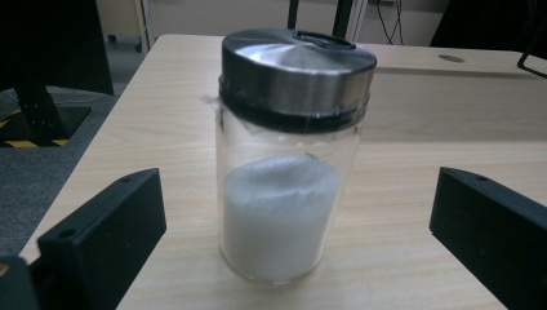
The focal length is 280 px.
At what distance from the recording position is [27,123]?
1.20m

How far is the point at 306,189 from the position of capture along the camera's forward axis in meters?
0.12

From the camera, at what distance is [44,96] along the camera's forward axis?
1.20 meters

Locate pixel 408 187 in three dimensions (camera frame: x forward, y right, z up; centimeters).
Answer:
(24.0, 11.7, -2.9)

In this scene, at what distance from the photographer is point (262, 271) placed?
5.84 inches

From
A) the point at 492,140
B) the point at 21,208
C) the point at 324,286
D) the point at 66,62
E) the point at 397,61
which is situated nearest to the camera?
the point at 324,286

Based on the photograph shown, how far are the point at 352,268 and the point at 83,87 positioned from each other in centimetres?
143.3

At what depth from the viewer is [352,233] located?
0.19 m

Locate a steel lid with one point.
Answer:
(296, 79)

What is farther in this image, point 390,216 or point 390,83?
point 390,83

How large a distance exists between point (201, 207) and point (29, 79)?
135.1 centimetres

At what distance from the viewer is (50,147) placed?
113.8cm

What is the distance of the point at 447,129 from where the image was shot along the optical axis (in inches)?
13.48

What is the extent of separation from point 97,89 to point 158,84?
43.39 inches

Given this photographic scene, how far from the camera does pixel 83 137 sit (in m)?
1.22

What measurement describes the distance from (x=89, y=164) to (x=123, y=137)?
0.04m

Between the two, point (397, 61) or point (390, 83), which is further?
point (397, 61)

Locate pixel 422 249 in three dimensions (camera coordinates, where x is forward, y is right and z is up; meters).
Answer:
(0.185, 0.100, -0.063)
